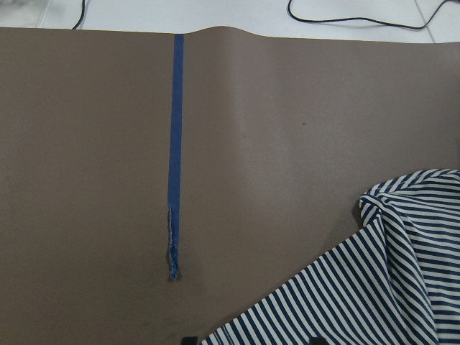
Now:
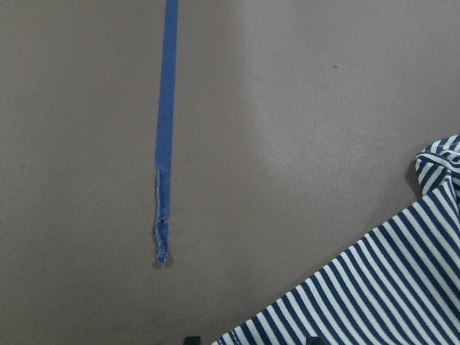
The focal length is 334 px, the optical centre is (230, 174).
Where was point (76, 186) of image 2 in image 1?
[110, 221]
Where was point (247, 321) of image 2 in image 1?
[234, 319]
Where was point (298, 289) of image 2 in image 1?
[270, 296]
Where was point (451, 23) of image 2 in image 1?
[398, 84]
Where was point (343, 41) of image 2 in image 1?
[311, 101]
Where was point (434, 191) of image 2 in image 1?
[367, 226]
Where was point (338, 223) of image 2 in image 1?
[300, 248]
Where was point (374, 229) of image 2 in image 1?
[325, 253]
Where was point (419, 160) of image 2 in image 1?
[361, 200]
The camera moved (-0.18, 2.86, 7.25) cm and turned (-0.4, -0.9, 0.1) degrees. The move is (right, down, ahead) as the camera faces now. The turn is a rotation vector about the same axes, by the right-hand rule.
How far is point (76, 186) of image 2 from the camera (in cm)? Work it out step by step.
Same point in image 1: (110, 221)
Lens distortion: small
Corrected for the turn = (110, 221) rotated by (0.4, 0.9, -0.1) degrees = (116, 219)
Shift in x = 116 - 76 = 40 px
Pixels from centre = 116 - 230 = -114 px
Depth = (focal length * move right - pixels from centre * move ahead) / shift = (334 * (-0.18) - (-114) * 7.25) / 40 = (-60.12 - (-826.5)) / 40 = 766.38 / 40 = 19.2 cm
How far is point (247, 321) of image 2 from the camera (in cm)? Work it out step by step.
Same point in image 1: (234, 319)
Lens distortion: small
Corrected for the turn = (234, 319) rotated by (0.4, 0.9, -0.1) degrees = (239, 316)
Shift in x = 239 - 247 = -8 px, too small to triangulate
Depth ≈ 16.2 cm
